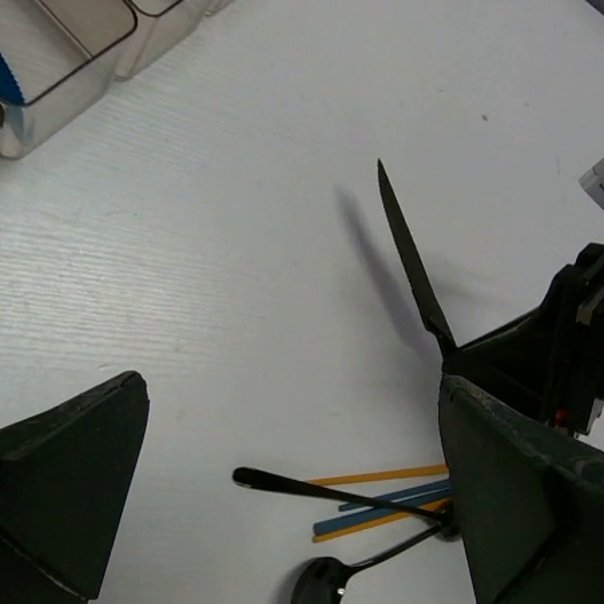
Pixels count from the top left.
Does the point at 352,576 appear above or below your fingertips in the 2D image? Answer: Below.
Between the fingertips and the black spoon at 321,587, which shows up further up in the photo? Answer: The fingertips.
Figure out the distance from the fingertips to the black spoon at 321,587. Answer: Approx. 20.8cm.
